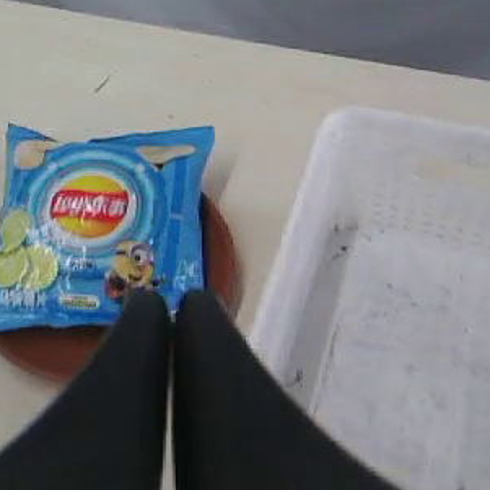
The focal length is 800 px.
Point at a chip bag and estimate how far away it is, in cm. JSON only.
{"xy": [101, 215], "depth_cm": 43.7}
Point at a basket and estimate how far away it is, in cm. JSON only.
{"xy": [455, 316], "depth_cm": 42.7}
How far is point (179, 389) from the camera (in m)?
0.099
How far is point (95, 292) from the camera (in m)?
0.421
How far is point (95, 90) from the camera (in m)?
0.572
